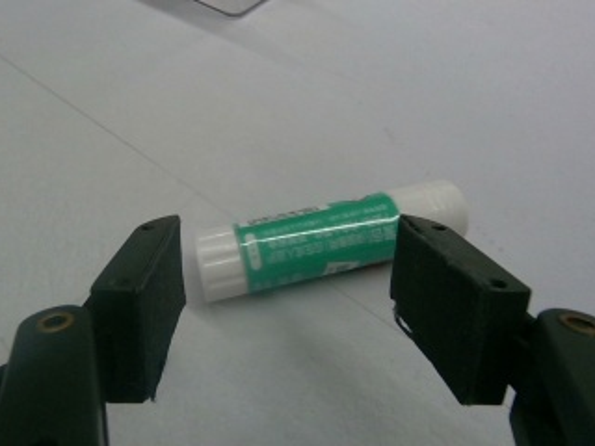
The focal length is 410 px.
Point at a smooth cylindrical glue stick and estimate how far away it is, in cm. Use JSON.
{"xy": [264, 253], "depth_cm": 13.5}
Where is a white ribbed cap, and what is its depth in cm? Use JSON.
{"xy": [432, 199], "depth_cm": 14.5}
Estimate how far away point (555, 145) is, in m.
0.19
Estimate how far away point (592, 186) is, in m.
0.18
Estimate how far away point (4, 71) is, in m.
0.23
